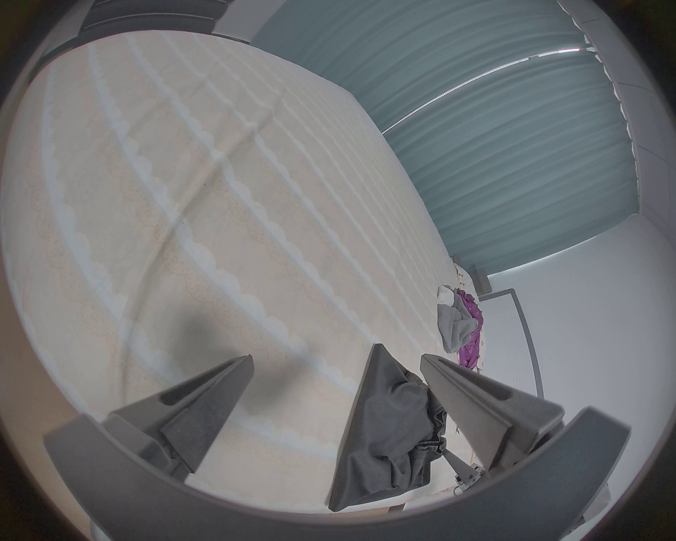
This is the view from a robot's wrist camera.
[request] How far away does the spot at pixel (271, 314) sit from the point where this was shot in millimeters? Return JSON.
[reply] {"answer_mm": 155}
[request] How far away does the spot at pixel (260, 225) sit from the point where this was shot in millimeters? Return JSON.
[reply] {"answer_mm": 173}
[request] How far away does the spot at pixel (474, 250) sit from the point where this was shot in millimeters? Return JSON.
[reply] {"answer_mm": 1536}
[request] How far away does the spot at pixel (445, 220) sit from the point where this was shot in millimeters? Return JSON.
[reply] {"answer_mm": 1470}
